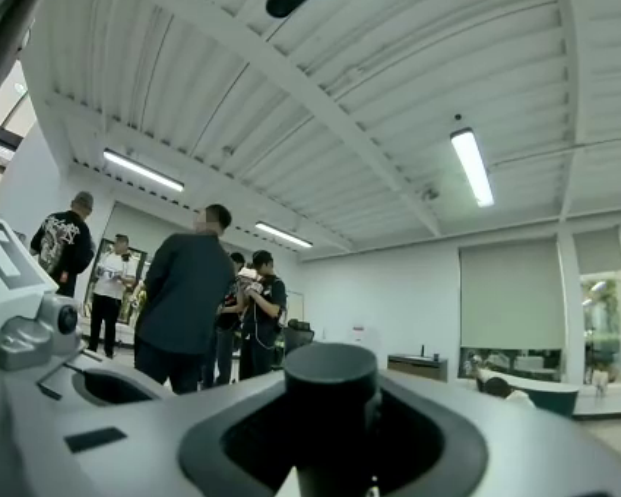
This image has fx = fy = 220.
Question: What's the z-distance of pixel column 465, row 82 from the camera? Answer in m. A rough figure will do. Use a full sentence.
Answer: Pixel column 465, row 82 lies at roughly 1.2 m from the camera.

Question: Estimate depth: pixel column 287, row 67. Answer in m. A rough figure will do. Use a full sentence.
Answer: From the lens, pixel column 287, row 67 is about 1.4 m away.

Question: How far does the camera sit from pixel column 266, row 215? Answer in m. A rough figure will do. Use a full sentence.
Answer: The estimated depth of pixel column 266, row 215 from the camera is 4.1 m.

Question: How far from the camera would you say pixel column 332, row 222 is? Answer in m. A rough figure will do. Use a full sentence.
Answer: The camera sees pixel column 332, row 222 at a depth of 3.9 m.

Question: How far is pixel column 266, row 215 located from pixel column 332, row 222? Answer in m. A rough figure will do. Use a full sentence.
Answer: The actual distance between pixel column 266, row 215 and pixel column 332, row 222 is close to 1.2 m.

